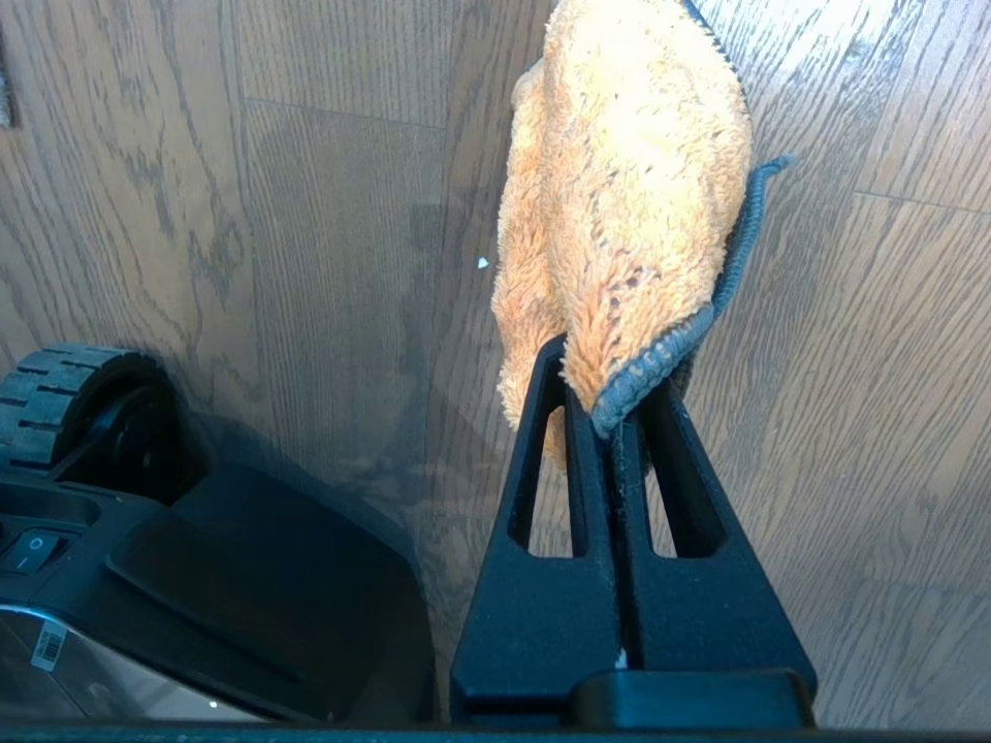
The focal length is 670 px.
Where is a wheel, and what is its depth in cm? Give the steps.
Location: (64, 383)
Edge pixels: (25, 358), (82, 439)
Span in pixels = sqrt((82 - 25)**2 + (439 - 358)**2) = 99 px
Physical span ~ 6.2 cm
Distance = focal length * physical span / span in pixels = 670 * 6.2 / 99 = 42.0 cm
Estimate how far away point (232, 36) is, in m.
0.39
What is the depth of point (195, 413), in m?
0.52
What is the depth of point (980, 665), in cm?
59.3
